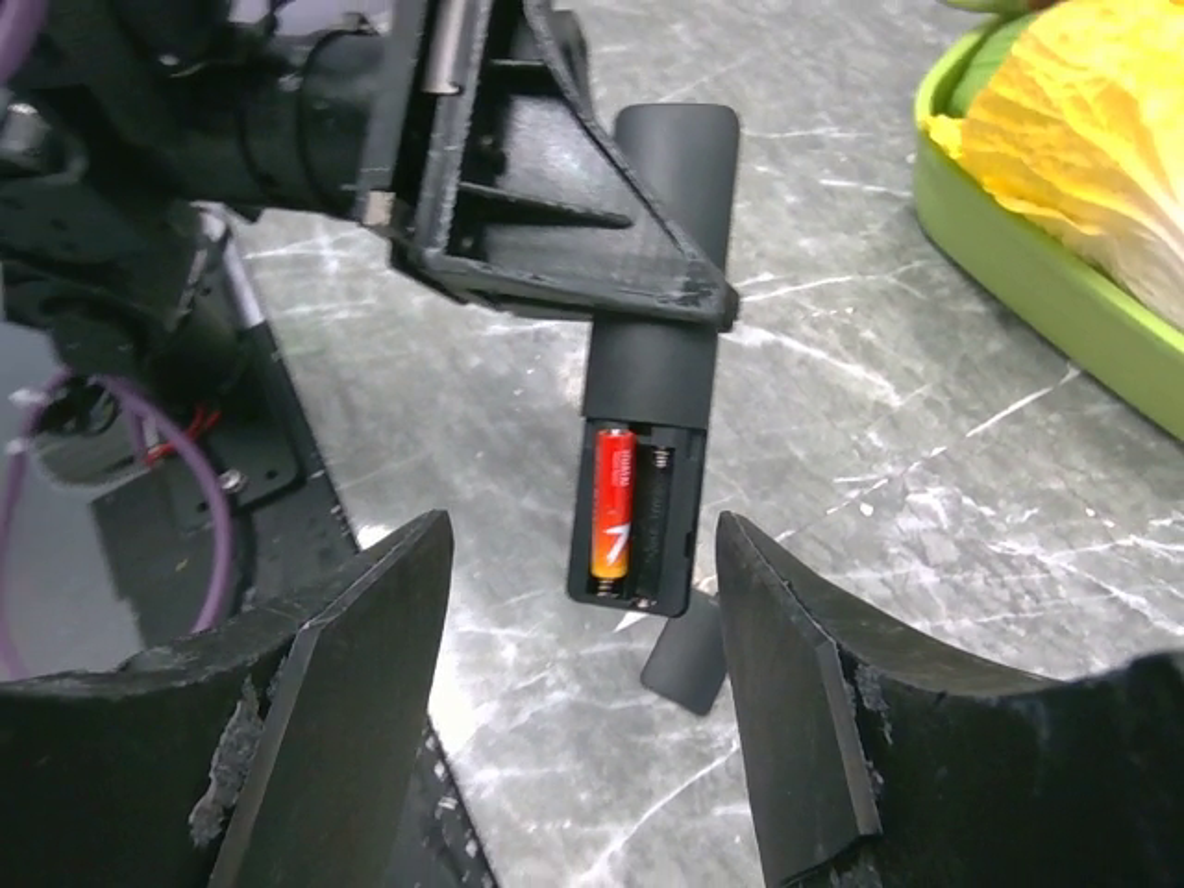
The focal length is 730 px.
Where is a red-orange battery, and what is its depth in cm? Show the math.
Position in the image: (615, 443)
Opposite edges: (609, 580), (616, 430)
Span in the image = √((616 - 609)² + (580 - 430)²) = 150 px
Actual span ≈ 4.3 cm
Distance from the camera = focal length × actual span / span in the image = 730 × 4.3 / 150 = 20.9 cm
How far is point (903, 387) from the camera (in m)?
0.426
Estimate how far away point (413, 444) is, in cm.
42.3
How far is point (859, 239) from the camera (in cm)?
46.8
